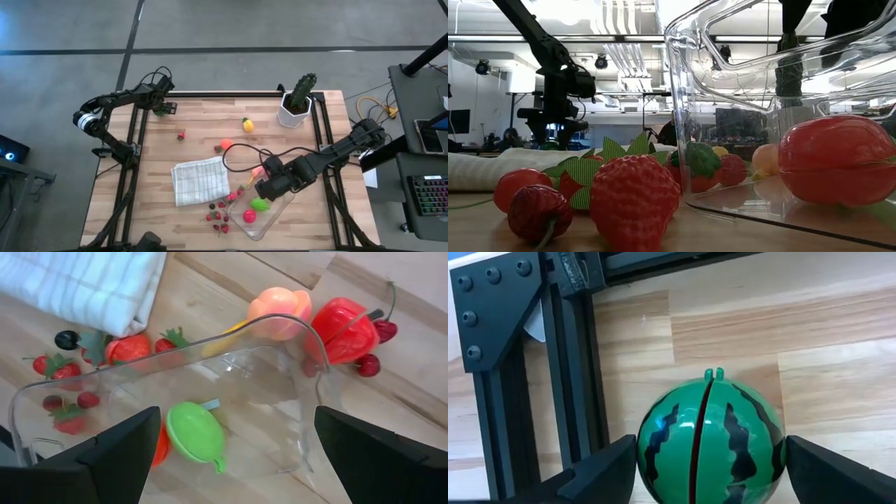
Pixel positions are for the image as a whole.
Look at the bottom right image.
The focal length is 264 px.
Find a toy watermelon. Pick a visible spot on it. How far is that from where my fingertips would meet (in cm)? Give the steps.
Where the fingertips would meet: pixel (712, 447), depth ≈ 11.0 cm
Toy watermelon: pixel (709, 454), depth ≈ 9.1 cm
Forward = object depth - fingertip depth = 9.1 - 11.0 = -1.9 cm
Right of the fingertips ≈ -0.3 cm
Down from the fingertips ≈ -0.1 cm
Distance = √(forward² + right² + down²) = √((-1.9)² + (-0.3)² + (-0.1)²) = 1.9 cm
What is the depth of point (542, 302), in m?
0.14
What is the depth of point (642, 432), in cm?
10.3
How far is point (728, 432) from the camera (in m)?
0.09
